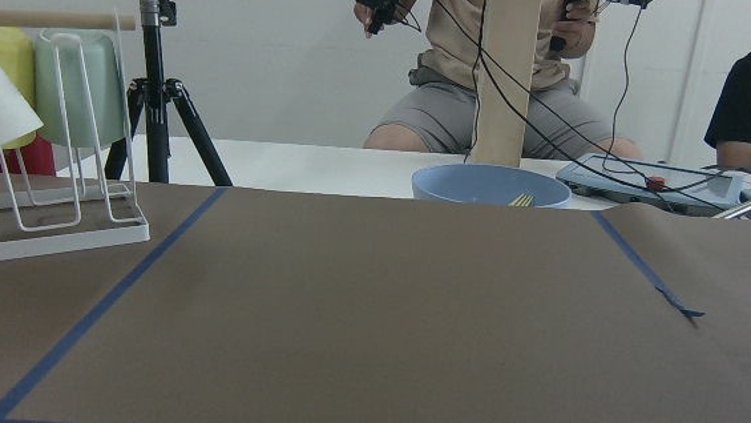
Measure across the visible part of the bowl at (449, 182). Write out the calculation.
Physical size: about 19.7 cm
Opposite edges: (412, 180), (567, 187)
Size in the image = sqrt((567 - 412)^2 + (187 - 180)^2) = 155 px
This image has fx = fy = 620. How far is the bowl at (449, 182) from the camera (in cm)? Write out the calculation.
Distance = focal length * physical size / size in the image = 620 * 19.7 / 155 = 78.8 cm
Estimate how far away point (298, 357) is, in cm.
36.6
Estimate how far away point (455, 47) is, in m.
1.60
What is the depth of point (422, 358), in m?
0.37
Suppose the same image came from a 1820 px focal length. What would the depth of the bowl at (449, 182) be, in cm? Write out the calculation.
Distance = focal length * physical size / size in the image = 1820 * 19.7 / 155 = 231.3 cm
